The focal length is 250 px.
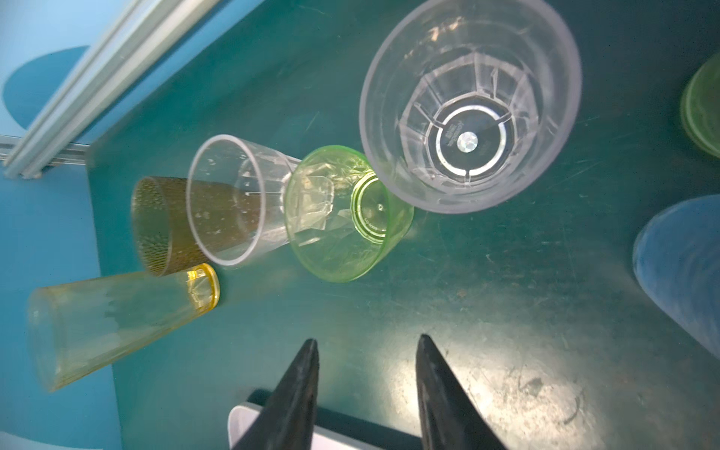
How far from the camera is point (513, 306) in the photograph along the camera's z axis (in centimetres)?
17.3

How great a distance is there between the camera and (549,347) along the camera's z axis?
0.165 m

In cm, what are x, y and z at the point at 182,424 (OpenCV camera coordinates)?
(-27.5, 31.2, 38.6)

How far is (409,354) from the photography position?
21.0 cm

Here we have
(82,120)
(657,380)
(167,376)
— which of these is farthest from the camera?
(167,376)

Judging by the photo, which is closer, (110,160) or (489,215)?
(489,215)

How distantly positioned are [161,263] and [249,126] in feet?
0.515

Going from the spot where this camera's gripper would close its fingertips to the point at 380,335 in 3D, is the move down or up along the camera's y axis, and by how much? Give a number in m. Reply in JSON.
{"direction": "down", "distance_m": 0.055}

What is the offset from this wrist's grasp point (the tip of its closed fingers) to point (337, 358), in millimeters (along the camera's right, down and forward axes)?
(-23, 87, 149)

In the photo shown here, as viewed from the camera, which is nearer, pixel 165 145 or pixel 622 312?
pixel 622 312

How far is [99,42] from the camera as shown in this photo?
0.252 metres

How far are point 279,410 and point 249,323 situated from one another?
0.278 metres

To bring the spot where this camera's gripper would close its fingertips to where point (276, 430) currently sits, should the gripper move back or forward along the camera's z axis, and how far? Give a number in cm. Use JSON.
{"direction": "back", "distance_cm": 3.7}

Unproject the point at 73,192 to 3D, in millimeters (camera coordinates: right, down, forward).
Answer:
(-579, -26, 506)

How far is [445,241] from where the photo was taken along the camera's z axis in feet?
0.633

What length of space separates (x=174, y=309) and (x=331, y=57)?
0.986 feet

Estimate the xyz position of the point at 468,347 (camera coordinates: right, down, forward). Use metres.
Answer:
(0.079, 0.098, 0.188)

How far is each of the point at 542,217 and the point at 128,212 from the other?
599 mm

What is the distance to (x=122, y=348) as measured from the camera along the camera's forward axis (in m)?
0.243

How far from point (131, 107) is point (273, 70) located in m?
0.320

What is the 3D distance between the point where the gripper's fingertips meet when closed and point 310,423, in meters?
0.025

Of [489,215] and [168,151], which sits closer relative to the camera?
[489,215]

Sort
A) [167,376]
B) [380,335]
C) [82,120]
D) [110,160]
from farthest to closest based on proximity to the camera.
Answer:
[110,160] > [167,376] > [82,120] > [380,335]

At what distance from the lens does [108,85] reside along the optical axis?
28.9 centimetres

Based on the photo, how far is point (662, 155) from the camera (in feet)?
0.450

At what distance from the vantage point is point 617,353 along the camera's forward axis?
150 mm

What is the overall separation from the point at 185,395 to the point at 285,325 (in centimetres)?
25.3
